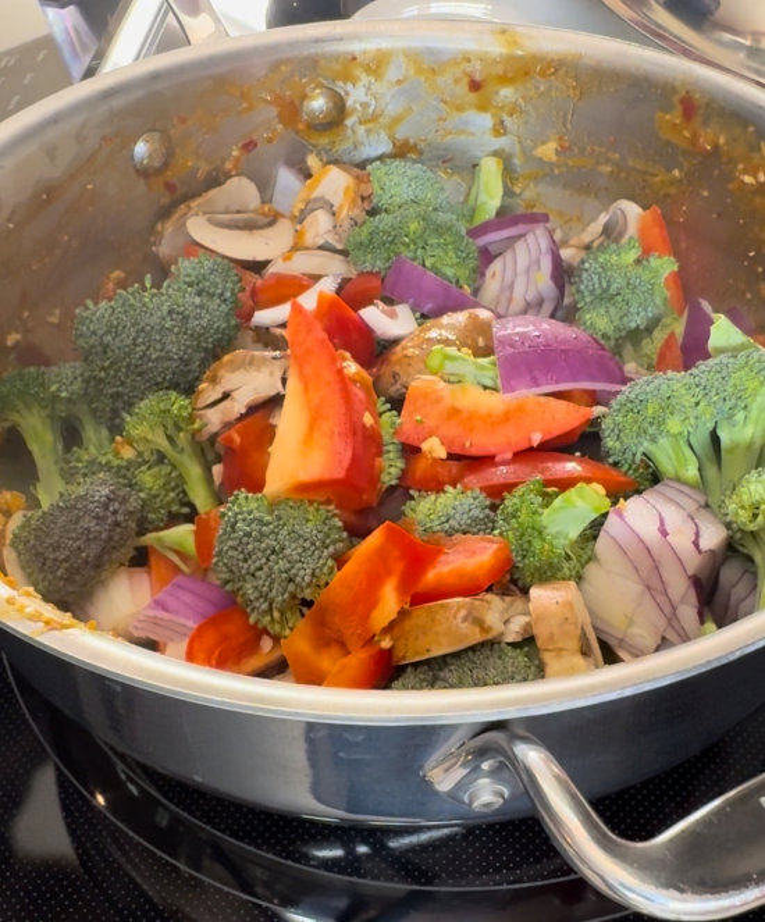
the broccoli floret near column 157, row 335 to the red bell pepper slice near column 512, row 473 straight line - 13cm
the broccoli floret near column 157, row 335 width, estimated - 4cm
length (the red onion slice near column 653, row 570) - 5cm
the green broccoli stem near column 43, row 454 depth (from camera) - 42cm
object width the red onion slice near column 653, row 570 - 3cm
